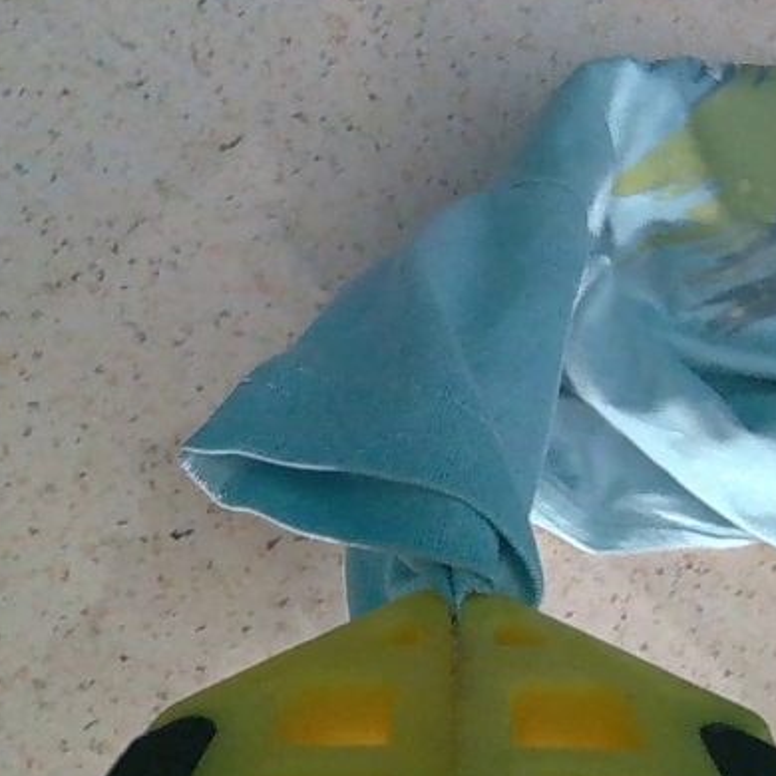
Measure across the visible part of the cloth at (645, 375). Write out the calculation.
Physical size ≈ 17.3 cm
Endpoints: (633, 549), (667, 63)
Apparent size = √((667 − 633)² + (549 − 63)²) = 487 px
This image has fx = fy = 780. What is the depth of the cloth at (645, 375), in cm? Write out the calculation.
Depth = focal length × physical size ÷ apparent size = 780 × 17.3 ÷ 487 = 27.7 cm
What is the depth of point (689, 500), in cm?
25.6
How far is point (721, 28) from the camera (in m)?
0.306
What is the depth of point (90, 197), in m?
0.226
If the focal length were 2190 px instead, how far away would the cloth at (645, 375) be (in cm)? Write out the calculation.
Depth = focal length × physical size ÷ apparent size = 2190 × 17.3 ÷ 487 = 77.8 cm
